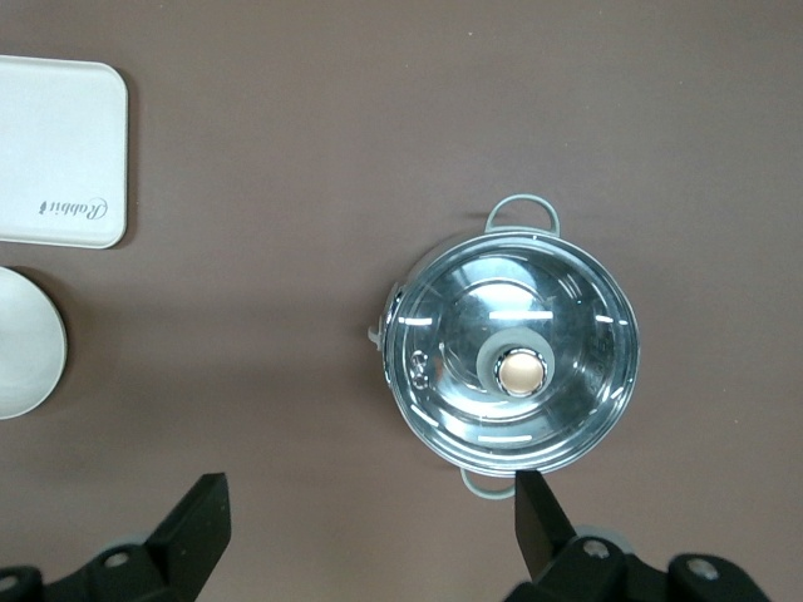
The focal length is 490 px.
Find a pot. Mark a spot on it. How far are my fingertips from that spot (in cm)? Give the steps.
Where the fingertips would meet: pixel (372, 479), depth ≈ 16.4 cm
Pot: pixel (515, 369), depth ≈ 41.6 cm
Forward = object depth - fingertip depth = 41.6 - 16.4 = 25.2 cm
Right of the fingertips ≈ 10.5 cm
Down from the fingertips ≈ -0.3 cm
Straight-line distance = sqrt(forward^2 + right^2 + down^2) = sqrt(25.2^2 + 10.5^2 + (-0.3)^2) = 27.3 cm
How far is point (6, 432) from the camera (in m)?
0.64
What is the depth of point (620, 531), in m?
0.61
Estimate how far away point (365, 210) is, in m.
0.58
